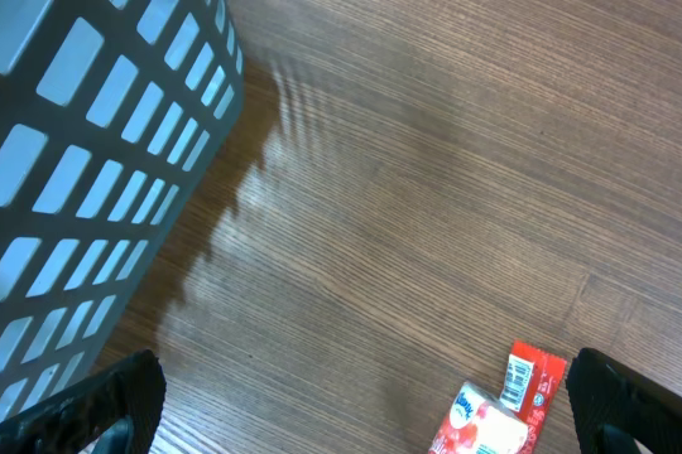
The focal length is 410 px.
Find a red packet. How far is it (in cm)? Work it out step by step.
Pixel: (537, 367)
Edges: (504, 391), (547, 408)
Span in the image = √((547 - 504)² + (408 - 391)²) = 46 px
True span ≈ 3.1 cm
Distance from the camera = focal length × true span / span in the image = 410 × 3.1 / 46 = 27.6 cm
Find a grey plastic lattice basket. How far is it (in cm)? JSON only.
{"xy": [102, 77], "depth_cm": 13.9}
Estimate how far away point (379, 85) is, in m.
0.298
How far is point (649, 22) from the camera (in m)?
0.301
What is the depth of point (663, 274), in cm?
28.2
